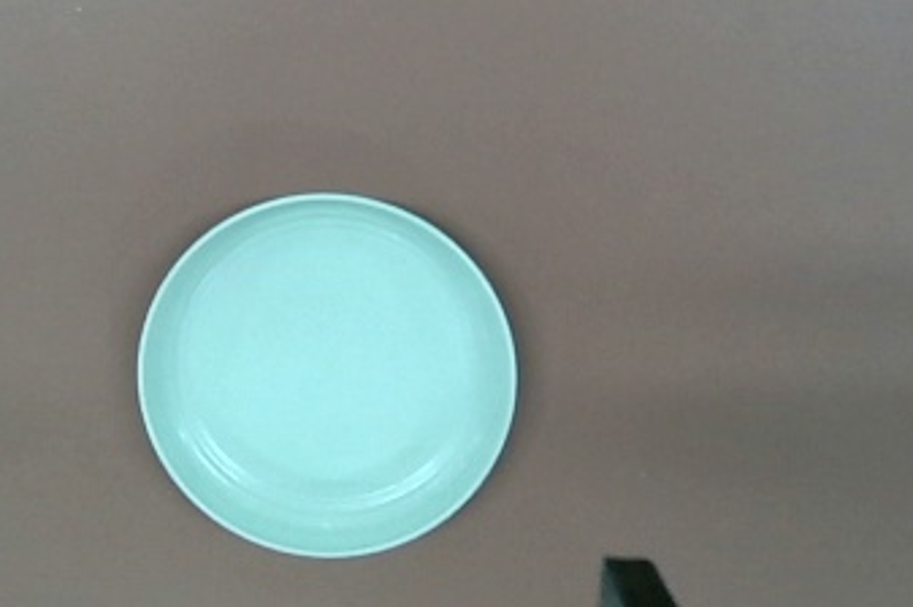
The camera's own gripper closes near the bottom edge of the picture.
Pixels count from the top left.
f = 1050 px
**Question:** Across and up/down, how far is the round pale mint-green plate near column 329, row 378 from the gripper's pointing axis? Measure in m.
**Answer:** Left: 0.007 m, down: 0.083 m.

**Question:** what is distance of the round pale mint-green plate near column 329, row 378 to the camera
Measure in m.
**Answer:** 0.567 m.

